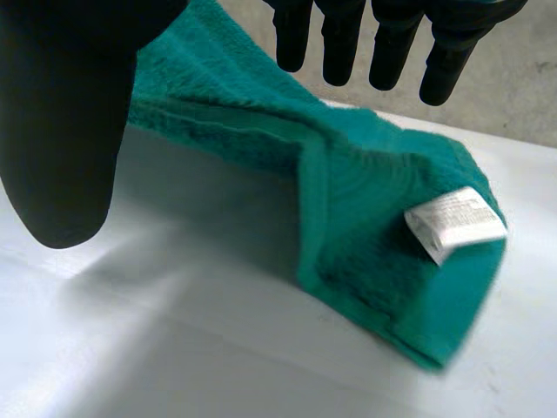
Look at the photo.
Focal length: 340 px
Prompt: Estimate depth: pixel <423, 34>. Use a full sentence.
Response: Pixel <423, 34> sits 50.7 centimeters from the camera.

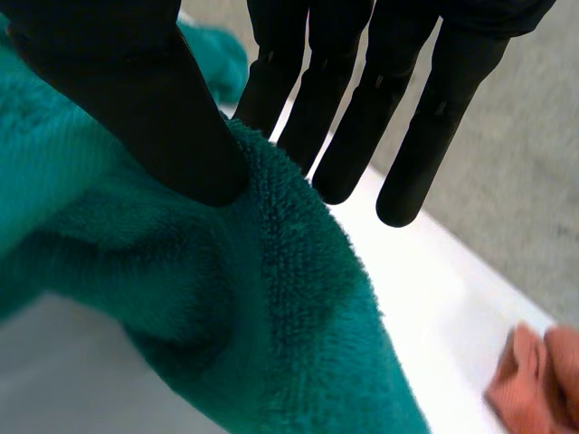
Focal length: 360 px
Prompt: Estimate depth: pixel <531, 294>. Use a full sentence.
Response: Pixel <531, 294> sits 53.8 centimeters from the camera.

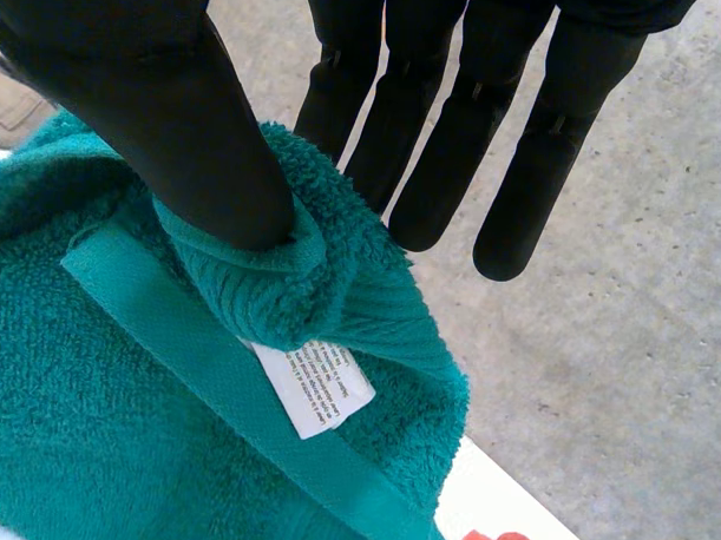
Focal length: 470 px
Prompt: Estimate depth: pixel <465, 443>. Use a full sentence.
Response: Pixel <465, 443> sits 64.7 centimeters from the camera.

